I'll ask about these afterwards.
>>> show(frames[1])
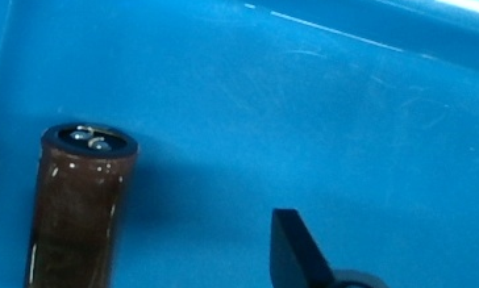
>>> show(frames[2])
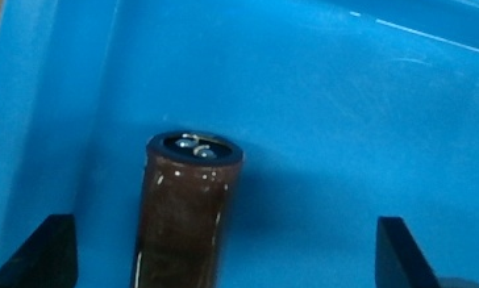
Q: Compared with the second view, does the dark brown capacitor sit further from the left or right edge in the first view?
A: Right
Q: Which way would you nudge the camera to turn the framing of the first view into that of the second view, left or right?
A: Left
